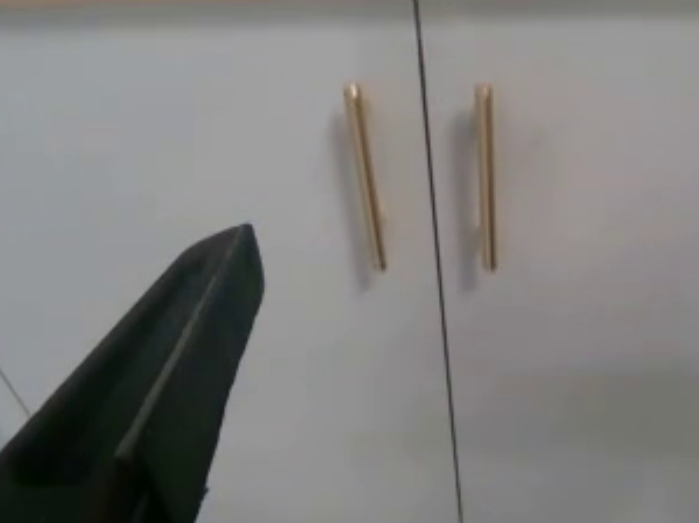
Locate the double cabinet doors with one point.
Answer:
(683, 321)

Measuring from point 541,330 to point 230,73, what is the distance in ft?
0.96

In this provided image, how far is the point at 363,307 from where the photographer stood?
0.58 meters

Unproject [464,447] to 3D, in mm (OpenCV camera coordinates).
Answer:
(105, 171, 687)

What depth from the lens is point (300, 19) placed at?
17.42 inches

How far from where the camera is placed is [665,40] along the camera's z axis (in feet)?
1.36

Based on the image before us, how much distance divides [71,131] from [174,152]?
0.208 ft

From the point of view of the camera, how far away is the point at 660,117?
17.56 inches

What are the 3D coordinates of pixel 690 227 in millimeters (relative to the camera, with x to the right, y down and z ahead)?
(236, -24, 496)

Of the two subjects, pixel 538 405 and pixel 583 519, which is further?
pixel 583 519

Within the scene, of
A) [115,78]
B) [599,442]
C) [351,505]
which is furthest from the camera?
[351,505]

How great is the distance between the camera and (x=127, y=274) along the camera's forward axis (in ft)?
1.95

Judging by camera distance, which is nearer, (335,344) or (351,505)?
(335,344)

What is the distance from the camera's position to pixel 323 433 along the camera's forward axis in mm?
695

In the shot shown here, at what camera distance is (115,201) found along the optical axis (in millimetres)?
551

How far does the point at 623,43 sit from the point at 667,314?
231 millimetres

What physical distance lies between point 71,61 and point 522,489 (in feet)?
1.75

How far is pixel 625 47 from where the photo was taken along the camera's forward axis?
1.380 ft
